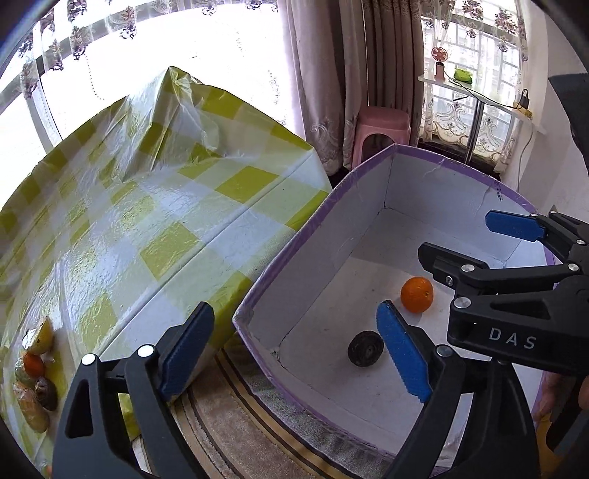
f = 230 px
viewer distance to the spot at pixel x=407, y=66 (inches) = 34.9
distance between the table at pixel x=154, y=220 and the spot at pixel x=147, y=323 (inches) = 5.2
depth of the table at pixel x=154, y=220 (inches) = 9.1
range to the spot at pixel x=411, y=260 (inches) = 11.1
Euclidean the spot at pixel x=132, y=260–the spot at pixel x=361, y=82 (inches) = 45.1
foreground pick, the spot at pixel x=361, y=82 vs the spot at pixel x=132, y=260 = spot at pixel x=132, y=260
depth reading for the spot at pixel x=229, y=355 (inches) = 7.2
